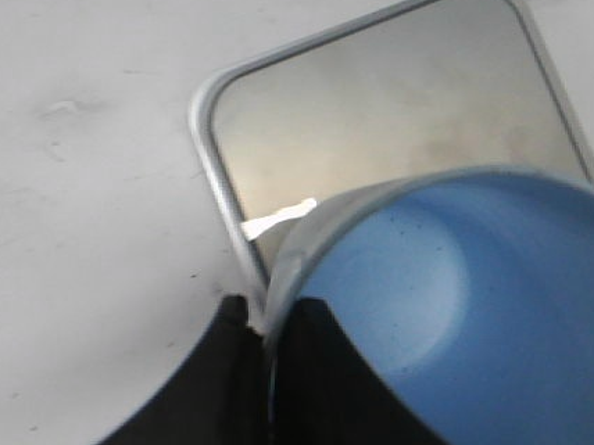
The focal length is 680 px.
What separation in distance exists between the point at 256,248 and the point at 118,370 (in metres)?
0.083

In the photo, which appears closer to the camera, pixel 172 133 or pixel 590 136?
pixel 172 133

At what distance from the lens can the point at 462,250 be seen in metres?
0.190

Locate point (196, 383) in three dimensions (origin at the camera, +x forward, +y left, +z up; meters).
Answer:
(0.088, 0.013, -0.020)

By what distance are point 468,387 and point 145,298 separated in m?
0.154

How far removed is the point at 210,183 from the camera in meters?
0.295

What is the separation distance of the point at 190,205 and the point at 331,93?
79 millimetres

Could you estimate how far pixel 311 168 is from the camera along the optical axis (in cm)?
26.1

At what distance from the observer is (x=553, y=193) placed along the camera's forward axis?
0.570ft

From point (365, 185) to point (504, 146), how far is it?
0.058 m

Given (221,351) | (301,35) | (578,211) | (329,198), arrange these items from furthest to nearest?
(301,35), (329,198), (578,211), (221,351)

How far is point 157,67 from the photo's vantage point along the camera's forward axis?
0.296 m

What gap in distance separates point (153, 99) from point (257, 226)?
0.270 ft

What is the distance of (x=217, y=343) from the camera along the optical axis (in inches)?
4.00

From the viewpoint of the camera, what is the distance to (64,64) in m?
0.292

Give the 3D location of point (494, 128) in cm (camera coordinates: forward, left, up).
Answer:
(27.1, -7.8, 3.7)

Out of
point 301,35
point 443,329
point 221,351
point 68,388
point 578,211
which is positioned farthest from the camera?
point 301,35

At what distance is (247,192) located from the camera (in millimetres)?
259

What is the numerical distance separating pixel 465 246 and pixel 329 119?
9.3 centimetres

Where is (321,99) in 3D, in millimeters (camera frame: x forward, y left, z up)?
(263, -9, 48)

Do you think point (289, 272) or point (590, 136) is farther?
point (590, 136)

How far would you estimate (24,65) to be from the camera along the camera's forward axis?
0.290 m
